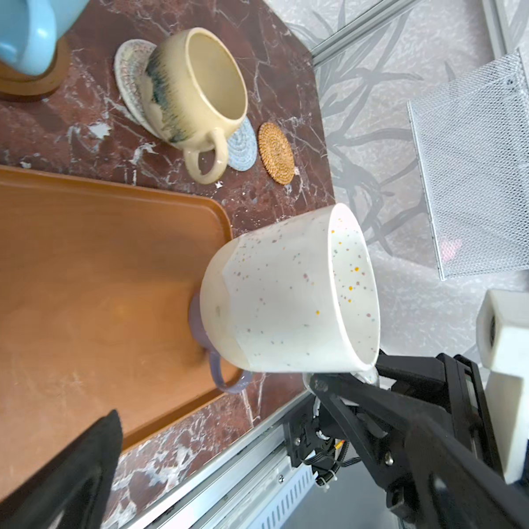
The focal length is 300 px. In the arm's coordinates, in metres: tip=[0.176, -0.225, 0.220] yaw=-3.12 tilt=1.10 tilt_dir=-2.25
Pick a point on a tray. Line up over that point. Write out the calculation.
Tray: pixel (22, 281)
Spot straight below the gripper: (32, 391)
Offset right in the image ≈ -0.018 m
Offset up in the image ≈ 0.073 m
Image right, in the arm's axes = (cos(yaw), sin(yaw)) = (cos(-3.12), sin(-3.12)) = (-1.000, -0.022)
Image up, in the arm's axes = (-sin(yaw), cos(yaw)) = (0.022, -1.000)
Move = offset right · image right + offset up · image up = -0.018 · (-1.000, -0.022) + 0.073 · (0.022, -1.000) = (0.020, -0.073) m
Goal = tip + move = (0.176, -0.225) + (0.020, -0.073) = (0.196, -0.298) m
Distance to move = √(0.020² + (-0.073)²) = 0.076 m
Lined up already (within 0.02 m)? 0.076 ≥ 0.02, so no
